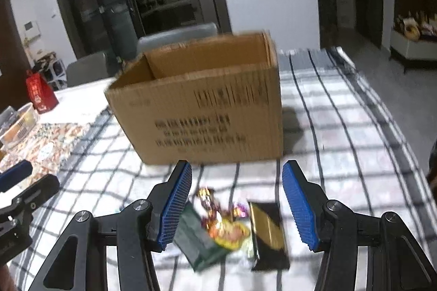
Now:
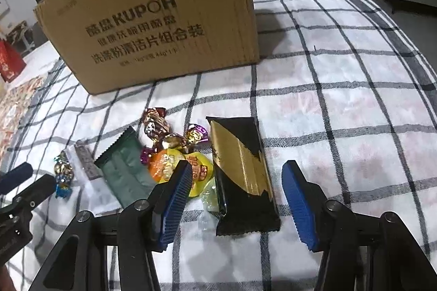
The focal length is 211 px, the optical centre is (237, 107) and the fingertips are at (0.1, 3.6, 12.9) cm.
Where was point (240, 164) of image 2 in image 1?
[267, 230]
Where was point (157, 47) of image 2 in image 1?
[210, 145]
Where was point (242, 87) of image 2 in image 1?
[270, 178]
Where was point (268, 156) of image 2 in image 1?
[284, 226]
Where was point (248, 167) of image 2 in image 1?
[272, 232]
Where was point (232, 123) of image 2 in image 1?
[264, 205]
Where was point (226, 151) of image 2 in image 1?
[259, 223]
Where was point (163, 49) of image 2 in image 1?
[214, 147]
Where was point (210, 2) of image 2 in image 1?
[253, 123]
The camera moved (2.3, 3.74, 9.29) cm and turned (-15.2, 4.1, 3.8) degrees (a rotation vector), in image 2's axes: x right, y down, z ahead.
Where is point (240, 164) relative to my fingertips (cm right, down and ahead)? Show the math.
In image 1: (267, 230)
Lens distortion: too large to triangulate
Depth by eye ≈ 13.6 cm
Right of the camera = (x - centre x) · depth / focal length = (240 - 237) · 13.6 / 211 = 0.2 cm
Down from the camera = (y - centre y) · depth / focal length = (164 - 107) · 13.6 / 211 = 3.7 cm
From the fingertips = (right, down, depth) - fingertips = (0.2, 3.7, 13.6) - (0.1, 3.6, 12.9) = (0.1, 0.1, 0.7) cm
If I closed now, would that point be between the fingertips? maybe
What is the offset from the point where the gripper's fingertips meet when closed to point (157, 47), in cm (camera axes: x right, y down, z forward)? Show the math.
In image 1: (210, 145)
Lens distortion: too large to triangulate
Depth by eye ≈ 19.2 cm
Right of the camera ≈ -7.9 cm
Down from the camera ≈ -6.0 cm
From the fingertips = (right, down, depth) - fingertips = (-7.9, -6.0, 19.2) - (0.1, 3.6, 12.9) = (-8.0, -9.6, 6.3) cm
If I closed now, would that point be between the fingertips? no
